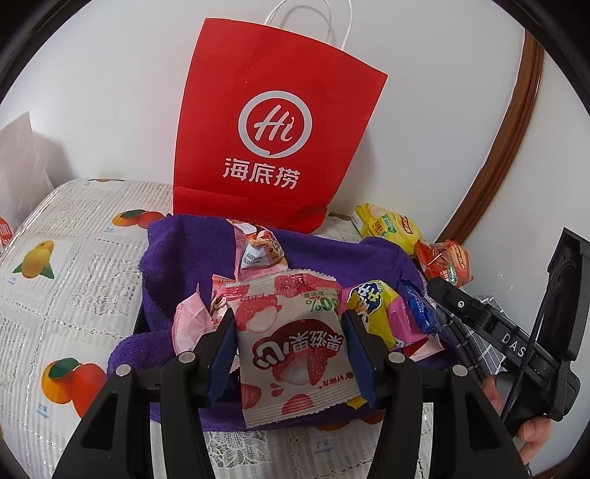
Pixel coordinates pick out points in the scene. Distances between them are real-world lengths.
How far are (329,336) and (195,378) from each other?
0.199 feet

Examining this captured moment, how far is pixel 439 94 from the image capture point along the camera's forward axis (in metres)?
0.297

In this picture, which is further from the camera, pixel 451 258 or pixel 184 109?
pixel 451 258

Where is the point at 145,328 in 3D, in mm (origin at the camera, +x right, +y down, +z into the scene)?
(-109, 54, 138)

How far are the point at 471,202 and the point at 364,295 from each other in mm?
546

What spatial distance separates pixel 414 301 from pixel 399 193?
0.359m

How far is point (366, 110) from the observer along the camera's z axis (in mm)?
227

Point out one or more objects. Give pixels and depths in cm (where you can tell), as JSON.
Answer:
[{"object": "yellow-and-pink packet", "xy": [372, 313], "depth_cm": 19.9}, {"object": "worktop", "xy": [55, 258]}, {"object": "pink lychee packet", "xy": [292, 350], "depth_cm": 9.5}, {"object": "purple cloth", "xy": [177, 250], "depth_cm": 21.7}]

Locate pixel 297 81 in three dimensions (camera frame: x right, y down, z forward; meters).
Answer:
(0.006, -0.189, 0.193)

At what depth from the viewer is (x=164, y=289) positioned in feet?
0.560

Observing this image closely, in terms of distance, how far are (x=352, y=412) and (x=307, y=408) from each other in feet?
0.284

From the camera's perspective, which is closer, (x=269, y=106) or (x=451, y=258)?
(x=269, y=106)

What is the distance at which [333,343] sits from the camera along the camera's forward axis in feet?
0.322

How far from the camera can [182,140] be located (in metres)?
0.219

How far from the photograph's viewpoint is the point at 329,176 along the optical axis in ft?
0.938

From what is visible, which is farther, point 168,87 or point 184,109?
point 168,87

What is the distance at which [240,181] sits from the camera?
26.9cm

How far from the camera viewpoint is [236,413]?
0.376ft
